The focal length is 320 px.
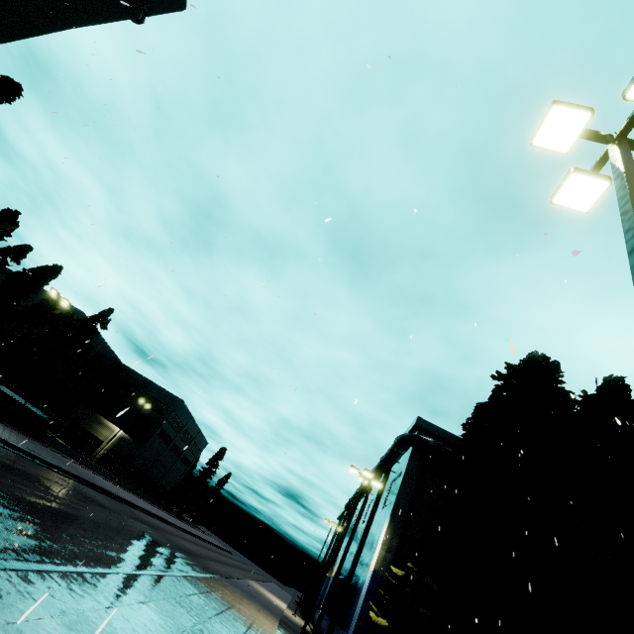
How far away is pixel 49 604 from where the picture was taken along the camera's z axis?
5438 mm

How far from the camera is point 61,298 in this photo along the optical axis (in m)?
30.6

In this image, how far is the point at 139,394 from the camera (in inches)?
2386

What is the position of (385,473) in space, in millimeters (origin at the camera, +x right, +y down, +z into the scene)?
(7059, 15996, 32500)

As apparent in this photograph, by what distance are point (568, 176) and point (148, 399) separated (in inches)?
2681

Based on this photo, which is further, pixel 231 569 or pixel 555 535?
pixel 231 569

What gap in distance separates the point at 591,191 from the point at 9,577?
40.7 ft

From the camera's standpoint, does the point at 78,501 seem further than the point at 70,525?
Yes

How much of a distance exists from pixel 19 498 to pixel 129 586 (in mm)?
5339

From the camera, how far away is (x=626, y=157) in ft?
15.5

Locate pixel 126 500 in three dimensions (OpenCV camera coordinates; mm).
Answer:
(-17492, 16856, 29078)

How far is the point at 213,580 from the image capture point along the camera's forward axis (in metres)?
19.9

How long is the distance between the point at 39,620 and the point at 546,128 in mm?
11586

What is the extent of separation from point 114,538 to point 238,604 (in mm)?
8301

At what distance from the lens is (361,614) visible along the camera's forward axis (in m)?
18.2

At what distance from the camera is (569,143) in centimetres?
561

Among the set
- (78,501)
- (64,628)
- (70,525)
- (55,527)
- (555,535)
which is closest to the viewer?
(64,628)

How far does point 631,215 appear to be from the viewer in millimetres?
3699

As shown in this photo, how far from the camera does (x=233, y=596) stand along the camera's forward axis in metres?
19.0

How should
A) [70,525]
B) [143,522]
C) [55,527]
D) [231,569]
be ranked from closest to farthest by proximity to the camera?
[55,527], [70,525], [143,522], [231,569]

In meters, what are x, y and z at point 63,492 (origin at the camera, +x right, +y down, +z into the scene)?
(-12.91, 8.97, 16.17)

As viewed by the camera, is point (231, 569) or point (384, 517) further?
point (231, 569)

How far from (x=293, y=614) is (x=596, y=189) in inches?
1859
